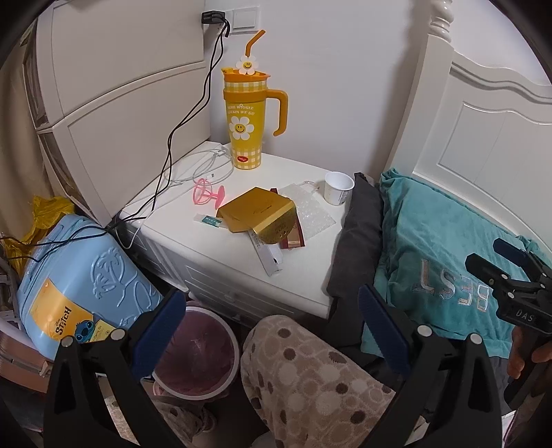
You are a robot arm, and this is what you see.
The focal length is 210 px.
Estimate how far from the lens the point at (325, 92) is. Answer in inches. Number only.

19

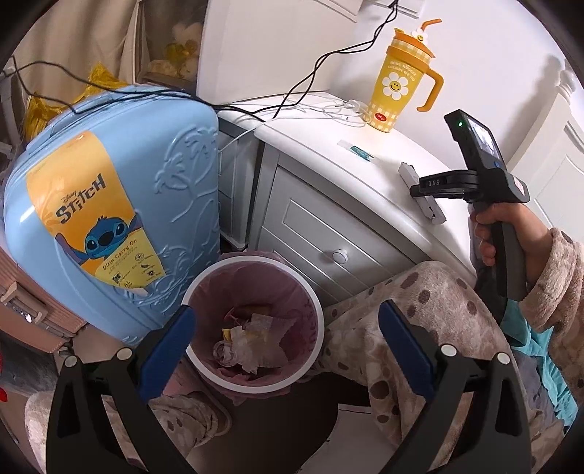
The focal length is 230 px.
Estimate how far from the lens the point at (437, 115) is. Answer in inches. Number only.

19

